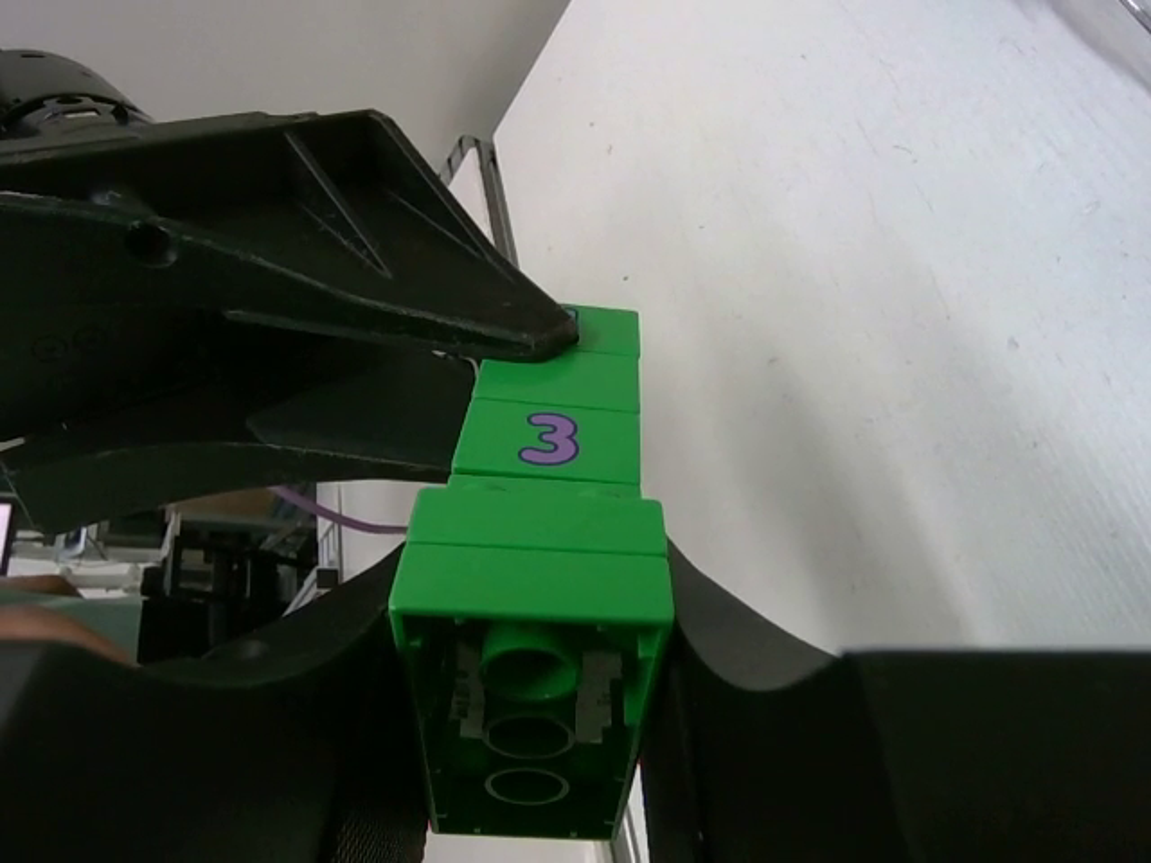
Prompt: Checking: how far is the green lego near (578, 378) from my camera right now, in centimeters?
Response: The camera is 13.8 cm from the green lego near (578, 378).

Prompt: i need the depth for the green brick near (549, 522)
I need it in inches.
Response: Somewhere near 3.7 in.

